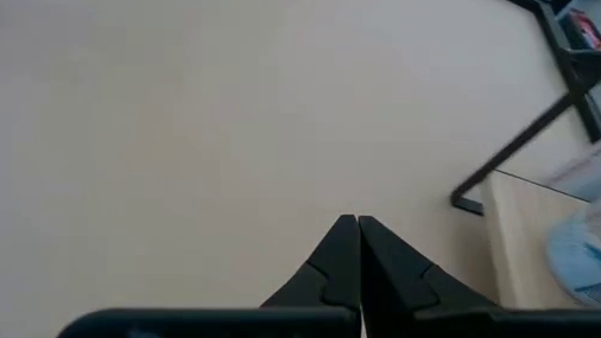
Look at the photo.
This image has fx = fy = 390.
Looking at this photo, what's the depth of the point at (383, 27)? Round it. Reply in plain English. Answer: The camera sees the point at (383, 27) at a depth of 41 centimeters.
Is the point at (209, 121) located more distant from the camera compared to the point at (30, 257)? Write 1 for yes and 0 for no. Answer: 1
What's the depth to the point at (116, 197)? Round it. Reply in plain English. Answer: The distance between the lens and the point at (116, 197) is 22 centimeters.
